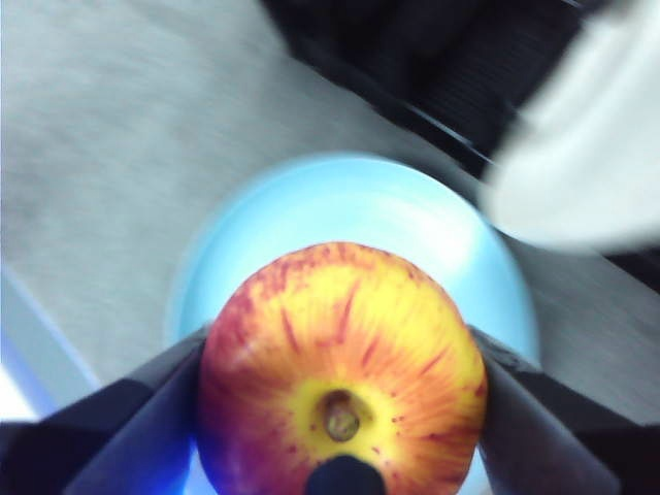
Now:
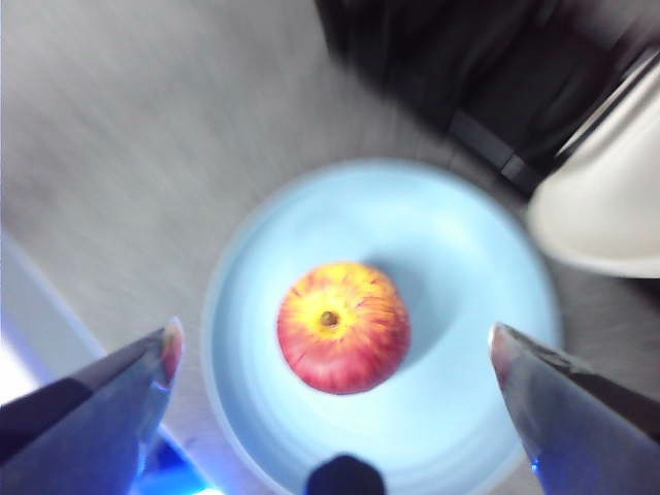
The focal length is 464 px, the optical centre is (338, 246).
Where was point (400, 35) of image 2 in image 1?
[346, 20]
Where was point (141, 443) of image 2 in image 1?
on the gripper
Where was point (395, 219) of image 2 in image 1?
[358, 210]
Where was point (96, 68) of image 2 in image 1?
[71, 87]
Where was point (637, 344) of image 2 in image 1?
[625, 327]
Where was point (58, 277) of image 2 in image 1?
[42, 292]
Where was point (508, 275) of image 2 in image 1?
[476, 261]
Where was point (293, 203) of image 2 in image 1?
[253, 202]
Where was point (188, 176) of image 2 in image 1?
[158, 184]
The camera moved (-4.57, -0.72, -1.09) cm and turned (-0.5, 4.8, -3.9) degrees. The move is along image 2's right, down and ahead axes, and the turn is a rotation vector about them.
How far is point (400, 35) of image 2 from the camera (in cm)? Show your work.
Same point in image 1: (346, 20)
Lens distortion: small
Corrected for the turn = (346, 20) rotated by (0.5, -4.8, 3.9) degrees = (323, 15)
Parallax in x = 323 - 400 = -77 px
Pixels from centre = 323 - 338 = -15 px
Depth = (focal length * move right - pixels from centre * move ahead) / parallax = (464 * (-4.57) - (-15) * (-1.09)) / (-77) = (-2120.48 - 16.35) / (-77) = -2136.83 / (-77) = 27.8 cm
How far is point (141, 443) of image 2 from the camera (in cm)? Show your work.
Same point in image 1: it moves with the camera, so can't triangulate
Depth ≈ 8.4 cm
